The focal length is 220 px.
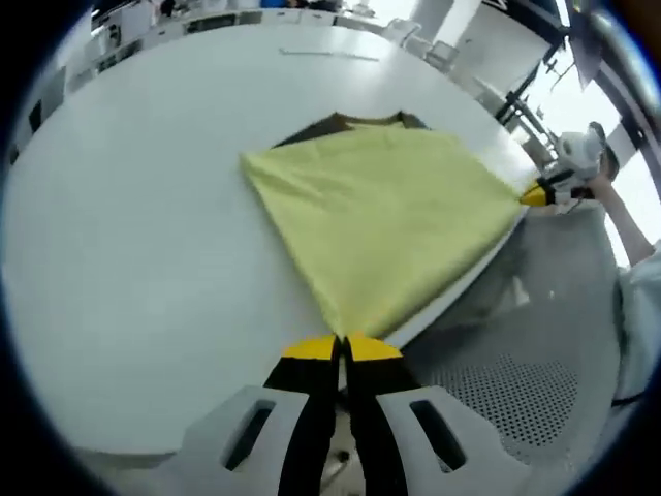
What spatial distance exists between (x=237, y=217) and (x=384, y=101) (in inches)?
12.66

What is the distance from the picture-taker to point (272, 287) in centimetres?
14.7

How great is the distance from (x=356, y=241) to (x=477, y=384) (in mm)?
190

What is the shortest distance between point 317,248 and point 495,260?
0.751 feet

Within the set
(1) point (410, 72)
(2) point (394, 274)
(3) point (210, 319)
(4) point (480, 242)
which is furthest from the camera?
(1) point (410, 72)

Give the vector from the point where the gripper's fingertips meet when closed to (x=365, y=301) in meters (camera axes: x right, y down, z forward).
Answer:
(0.020, -0.011, 0.021)

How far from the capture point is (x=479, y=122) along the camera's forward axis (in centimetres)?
46.5

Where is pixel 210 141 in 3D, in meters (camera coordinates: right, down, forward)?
(-0.140, -0.111, 0.189)

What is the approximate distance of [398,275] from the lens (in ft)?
0.520

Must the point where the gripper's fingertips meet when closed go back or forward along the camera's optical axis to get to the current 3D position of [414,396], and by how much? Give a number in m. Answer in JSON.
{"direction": "back", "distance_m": 0.067}

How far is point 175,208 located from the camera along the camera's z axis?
0.149m

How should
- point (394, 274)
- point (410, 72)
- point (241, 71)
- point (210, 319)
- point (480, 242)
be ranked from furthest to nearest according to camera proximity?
point (410, 72), point (241, 71), point (480, 242), point (394, 274), point (210, 319)

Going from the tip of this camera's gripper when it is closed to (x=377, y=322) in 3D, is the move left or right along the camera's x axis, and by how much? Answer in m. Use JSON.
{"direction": "right", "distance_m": 0.028}

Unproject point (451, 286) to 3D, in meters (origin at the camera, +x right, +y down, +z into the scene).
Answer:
(0.107, 0.041, 0.186)

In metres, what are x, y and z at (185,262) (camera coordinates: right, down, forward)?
(-0.115, 0.015, 0.135)

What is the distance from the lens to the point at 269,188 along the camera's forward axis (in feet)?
0.578

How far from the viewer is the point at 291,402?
0.055m

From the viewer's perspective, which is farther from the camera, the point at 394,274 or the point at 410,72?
the point at 410,72

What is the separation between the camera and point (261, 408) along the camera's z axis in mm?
54

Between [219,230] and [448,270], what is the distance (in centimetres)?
19.5

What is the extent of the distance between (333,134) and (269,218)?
0.422 ft

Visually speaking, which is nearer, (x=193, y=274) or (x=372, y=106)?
(x=193, y=274)

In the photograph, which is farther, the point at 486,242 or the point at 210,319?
the point at 486,242

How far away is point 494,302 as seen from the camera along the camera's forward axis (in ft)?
0.658

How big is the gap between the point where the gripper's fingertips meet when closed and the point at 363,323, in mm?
22

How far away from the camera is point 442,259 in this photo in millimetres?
176

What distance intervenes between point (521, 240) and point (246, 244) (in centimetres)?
38.9
